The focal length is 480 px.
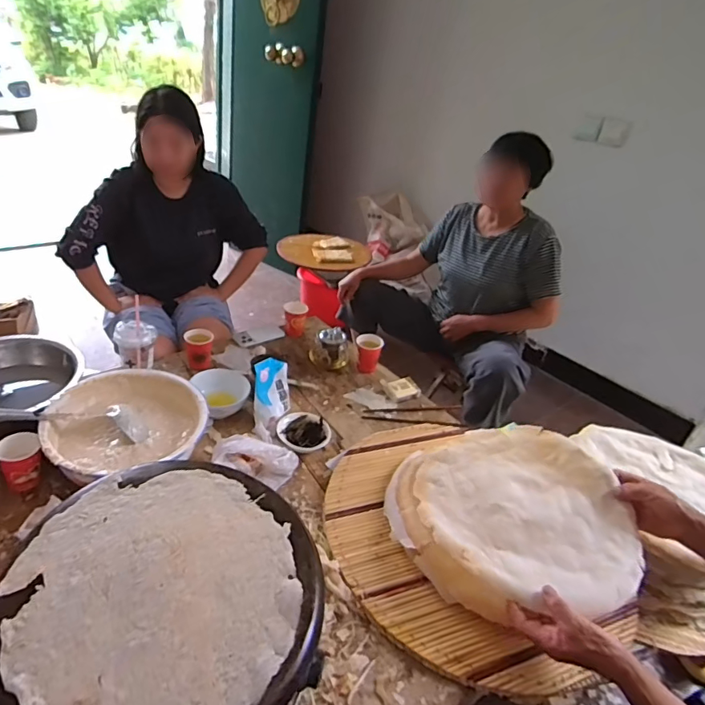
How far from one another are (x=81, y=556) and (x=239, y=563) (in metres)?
0.201

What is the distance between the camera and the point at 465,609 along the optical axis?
777 mm

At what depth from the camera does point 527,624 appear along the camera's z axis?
2.340ft

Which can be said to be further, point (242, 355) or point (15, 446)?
point (242, 355)

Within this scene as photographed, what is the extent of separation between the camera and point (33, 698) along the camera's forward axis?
0.467 meters

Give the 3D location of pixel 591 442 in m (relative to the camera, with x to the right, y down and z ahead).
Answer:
(0.546, 0.202, 1.214)

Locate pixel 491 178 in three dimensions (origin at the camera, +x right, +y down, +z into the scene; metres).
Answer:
(0.444, -0.579, 1.599)

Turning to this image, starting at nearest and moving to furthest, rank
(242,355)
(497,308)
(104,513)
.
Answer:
1. (104,513)
2. (242,355)
3. (497,308)

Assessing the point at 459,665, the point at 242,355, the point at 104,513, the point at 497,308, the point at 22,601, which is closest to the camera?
the point at 22,601

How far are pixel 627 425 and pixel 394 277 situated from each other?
1.173 metres

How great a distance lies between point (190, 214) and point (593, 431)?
4.549 ft

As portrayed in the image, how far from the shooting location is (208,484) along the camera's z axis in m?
0.722

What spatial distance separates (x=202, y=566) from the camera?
60.5 centimetres

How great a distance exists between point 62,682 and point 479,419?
4.150ft

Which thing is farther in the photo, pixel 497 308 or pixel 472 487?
pixel 497 308

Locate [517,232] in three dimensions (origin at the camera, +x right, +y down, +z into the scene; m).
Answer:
(0.527, -0.401, 1.615)

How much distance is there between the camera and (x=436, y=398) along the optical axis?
228.6 centimetres

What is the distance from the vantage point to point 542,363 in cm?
237.6

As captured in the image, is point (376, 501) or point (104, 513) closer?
point (104, 513)

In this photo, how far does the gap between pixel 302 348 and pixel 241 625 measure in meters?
0.910

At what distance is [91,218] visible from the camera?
4.760 feet

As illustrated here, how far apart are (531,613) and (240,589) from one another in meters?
0.403

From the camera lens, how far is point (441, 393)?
2.261m
